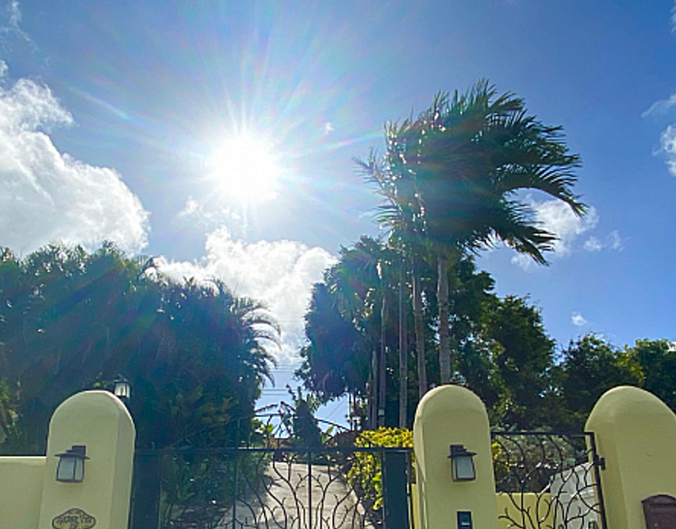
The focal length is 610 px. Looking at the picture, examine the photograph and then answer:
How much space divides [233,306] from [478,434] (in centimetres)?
1024

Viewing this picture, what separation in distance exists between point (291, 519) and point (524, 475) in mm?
3052

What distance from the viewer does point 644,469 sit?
19.2ft

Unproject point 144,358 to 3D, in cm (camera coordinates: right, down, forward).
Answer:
(-440, 221, 1333)

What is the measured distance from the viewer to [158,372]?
13.1m

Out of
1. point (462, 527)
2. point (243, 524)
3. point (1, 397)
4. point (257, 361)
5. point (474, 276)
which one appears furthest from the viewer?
point (474, 276)

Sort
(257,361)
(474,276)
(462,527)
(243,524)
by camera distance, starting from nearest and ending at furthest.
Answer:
(462,527) → (243,524) → (257,361) → (474,276)

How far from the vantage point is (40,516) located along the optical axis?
18.2 ft

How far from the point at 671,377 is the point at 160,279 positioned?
2330 centimetres

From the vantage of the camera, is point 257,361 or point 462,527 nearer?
point 462,527

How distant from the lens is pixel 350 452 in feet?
20.9

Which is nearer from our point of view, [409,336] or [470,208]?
[470,208]

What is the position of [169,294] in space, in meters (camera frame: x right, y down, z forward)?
(-4.14, 0.85, 14.72)

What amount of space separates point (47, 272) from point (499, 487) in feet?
39.6

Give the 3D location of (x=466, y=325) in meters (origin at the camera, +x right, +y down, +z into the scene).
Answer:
(5.24, 2.76, 25.40)

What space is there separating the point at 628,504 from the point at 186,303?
11.2 m

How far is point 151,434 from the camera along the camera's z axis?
1174 centimetres

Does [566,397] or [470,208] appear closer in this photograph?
[470,208]

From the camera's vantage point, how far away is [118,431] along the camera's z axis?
601 cm

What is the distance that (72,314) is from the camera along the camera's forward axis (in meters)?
13.8

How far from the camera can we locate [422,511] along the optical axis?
232 inches

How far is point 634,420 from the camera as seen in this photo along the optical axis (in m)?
6.07

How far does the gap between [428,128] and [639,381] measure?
1788 cm
